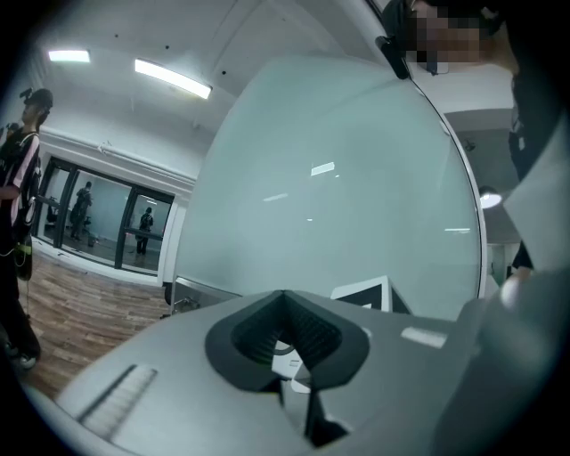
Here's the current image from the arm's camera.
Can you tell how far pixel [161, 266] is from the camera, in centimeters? Somewhere near 185.7 centimeters.
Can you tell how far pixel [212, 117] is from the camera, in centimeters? Somewhere near 199.4 centimeters.
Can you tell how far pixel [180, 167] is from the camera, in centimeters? Somewhere near 208.6 centimeters.
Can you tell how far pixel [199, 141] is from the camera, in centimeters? Somewhere near 234.2 centimeters.
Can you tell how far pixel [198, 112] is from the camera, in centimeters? Somewhere near 184.4 centimeters.
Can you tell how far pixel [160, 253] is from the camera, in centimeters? Somewhere near 187.9 centimeters.
